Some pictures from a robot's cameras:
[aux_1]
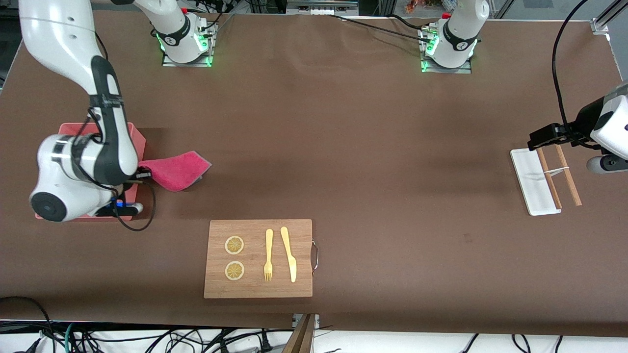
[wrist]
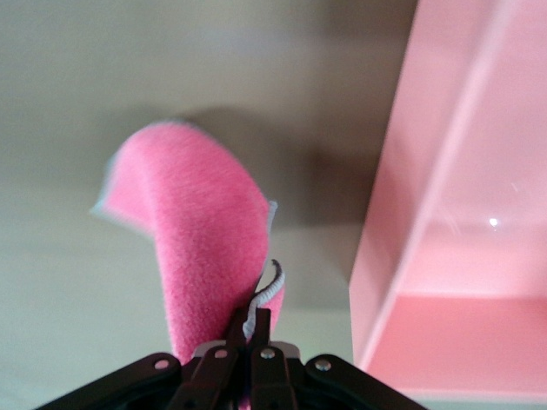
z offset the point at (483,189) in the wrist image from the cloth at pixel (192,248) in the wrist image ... 11.0 centimetres
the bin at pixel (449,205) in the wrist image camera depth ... 27.8 centimetres
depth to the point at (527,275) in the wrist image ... 33.6 centimetres
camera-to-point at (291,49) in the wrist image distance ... 20.5 centimetres
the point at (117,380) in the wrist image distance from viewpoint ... 10.2 centimetres
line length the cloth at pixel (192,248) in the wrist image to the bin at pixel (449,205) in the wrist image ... 22.1 centimetres
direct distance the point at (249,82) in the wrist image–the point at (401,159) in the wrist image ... 10.8 centimetres
